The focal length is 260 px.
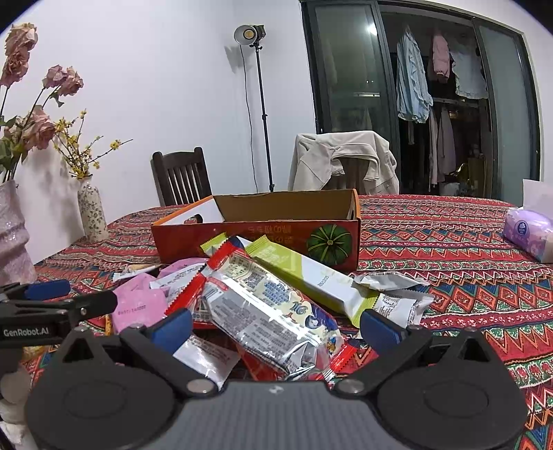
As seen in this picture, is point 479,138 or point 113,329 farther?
point 479,138

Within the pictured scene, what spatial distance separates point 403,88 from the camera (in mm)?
2016

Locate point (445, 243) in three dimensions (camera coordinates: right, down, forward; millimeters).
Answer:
(290, -11, 375)

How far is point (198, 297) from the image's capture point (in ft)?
0.69

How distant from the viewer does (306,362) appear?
0.17 metres

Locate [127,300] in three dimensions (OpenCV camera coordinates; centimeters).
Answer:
(-15.5, 5.3, 23.0)

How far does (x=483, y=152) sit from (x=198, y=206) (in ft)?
13.49

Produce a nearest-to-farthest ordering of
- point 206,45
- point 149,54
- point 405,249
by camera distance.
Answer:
point 405,249
point 149,54
point 206,45

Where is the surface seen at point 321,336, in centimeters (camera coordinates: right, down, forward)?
(3.3, 6.5, 18.3)

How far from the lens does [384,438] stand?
3.7 cm

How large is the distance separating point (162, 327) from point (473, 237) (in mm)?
512

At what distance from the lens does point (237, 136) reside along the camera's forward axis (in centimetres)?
172.9

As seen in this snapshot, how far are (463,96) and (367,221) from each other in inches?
115.72

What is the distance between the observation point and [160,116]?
99.4cm

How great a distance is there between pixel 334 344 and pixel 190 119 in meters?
1.39

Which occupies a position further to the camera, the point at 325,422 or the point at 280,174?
the point at 280,174

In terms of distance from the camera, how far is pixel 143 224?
0.72 m

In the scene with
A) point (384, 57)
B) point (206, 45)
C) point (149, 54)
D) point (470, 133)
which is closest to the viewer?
point (149, 54)

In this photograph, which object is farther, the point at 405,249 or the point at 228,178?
the point at 228,178

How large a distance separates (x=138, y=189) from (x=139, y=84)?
0.48m

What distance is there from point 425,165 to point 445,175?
46.1cm

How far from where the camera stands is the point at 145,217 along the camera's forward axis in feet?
2.63

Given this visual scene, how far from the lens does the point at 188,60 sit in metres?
1.12
